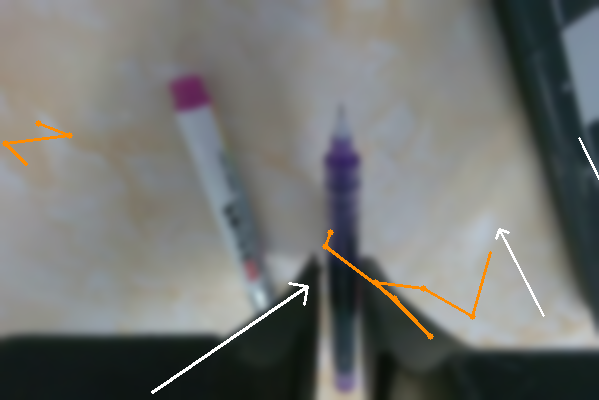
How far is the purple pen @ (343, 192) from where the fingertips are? 4.3 cm
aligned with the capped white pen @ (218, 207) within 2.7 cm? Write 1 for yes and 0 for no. 0
